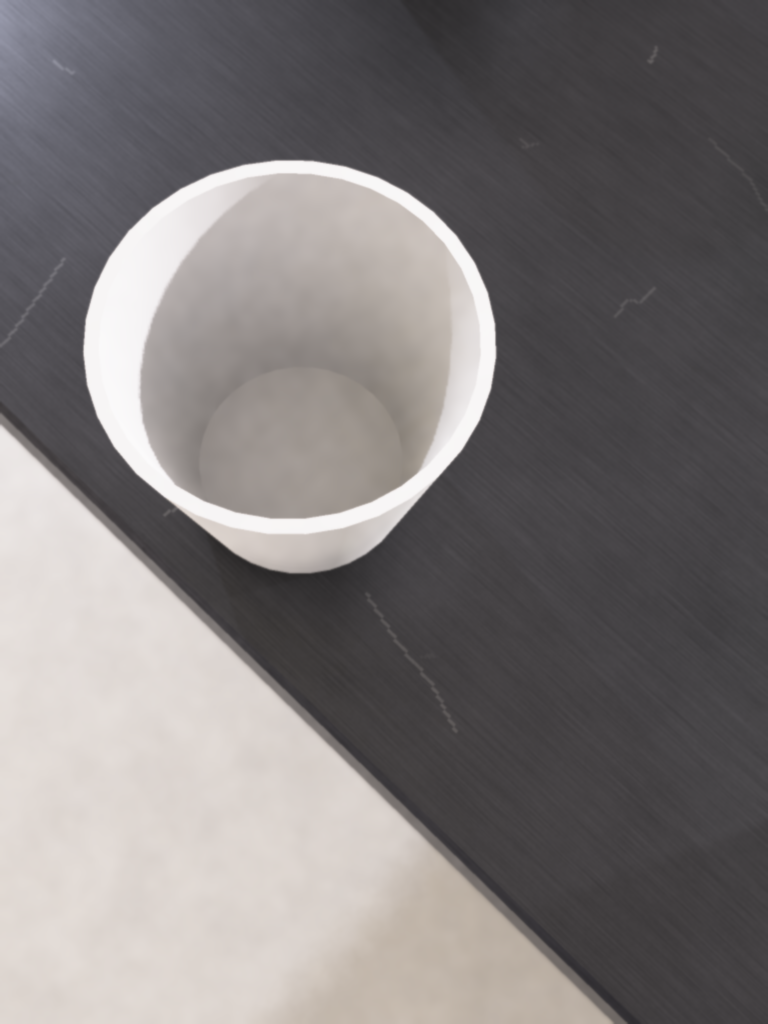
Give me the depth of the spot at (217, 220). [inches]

10.6

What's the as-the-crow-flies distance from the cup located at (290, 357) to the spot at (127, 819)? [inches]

34.3

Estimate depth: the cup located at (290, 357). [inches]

12.7

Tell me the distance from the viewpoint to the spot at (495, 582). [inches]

12.4

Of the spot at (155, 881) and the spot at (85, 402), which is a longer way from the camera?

spot at (155, 881)

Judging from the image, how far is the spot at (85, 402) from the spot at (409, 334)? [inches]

3.6

